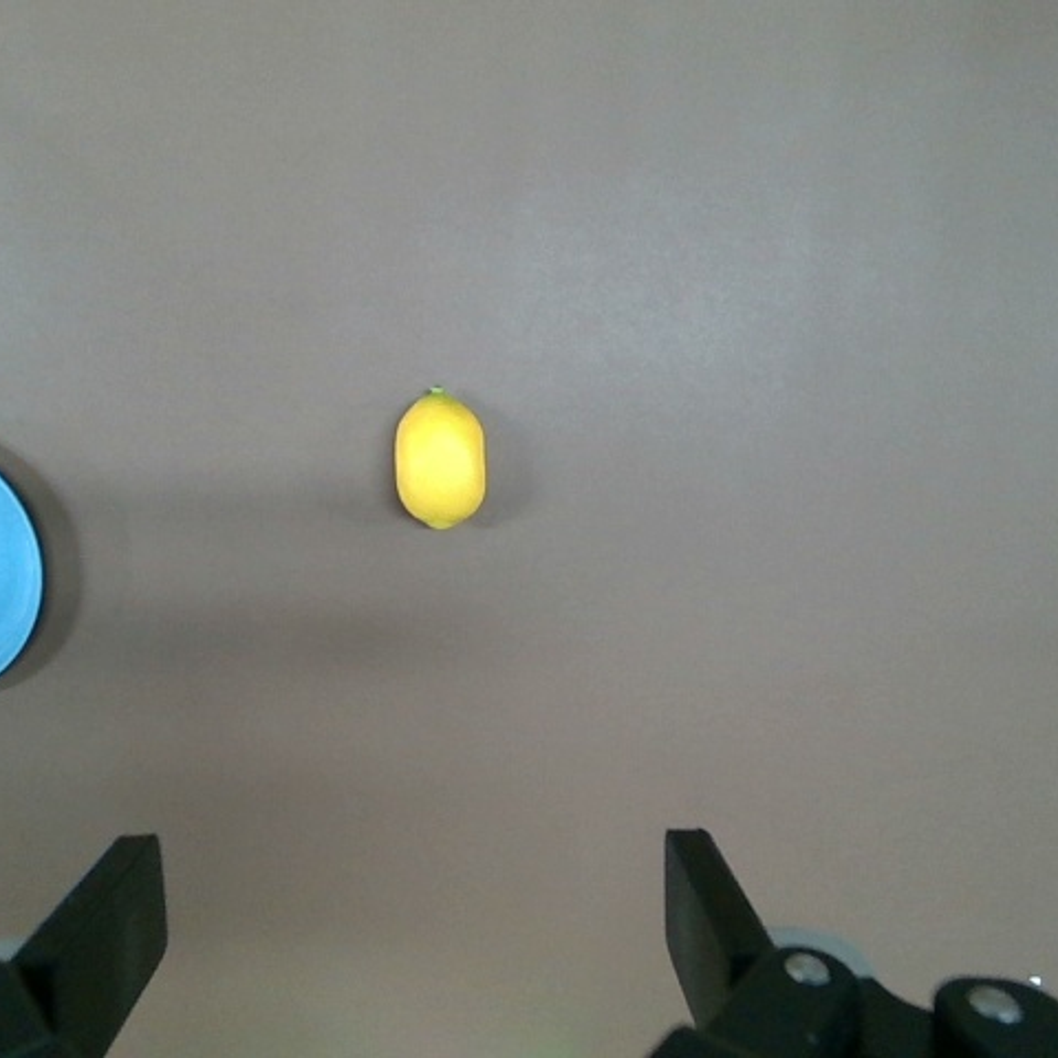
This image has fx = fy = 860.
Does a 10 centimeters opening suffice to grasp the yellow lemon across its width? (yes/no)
Yes.
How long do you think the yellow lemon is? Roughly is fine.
9 centimeters.
